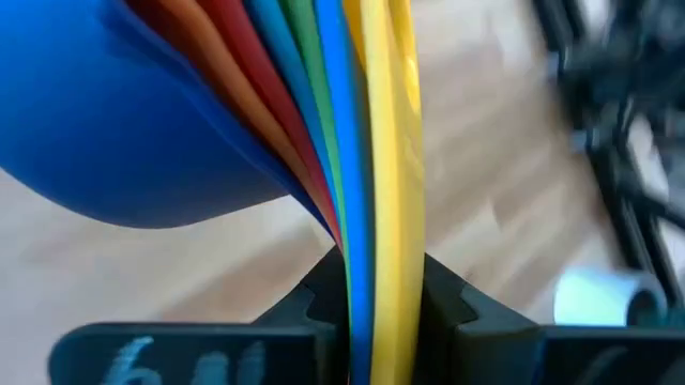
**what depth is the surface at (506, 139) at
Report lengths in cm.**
39.9 centimeters

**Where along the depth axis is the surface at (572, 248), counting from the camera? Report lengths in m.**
0.447 meters

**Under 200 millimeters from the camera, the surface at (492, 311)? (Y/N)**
Y

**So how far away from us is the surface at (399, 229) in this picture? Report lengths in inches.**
2.5 inches

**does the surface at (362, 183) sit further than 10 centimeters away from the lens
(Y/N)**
N

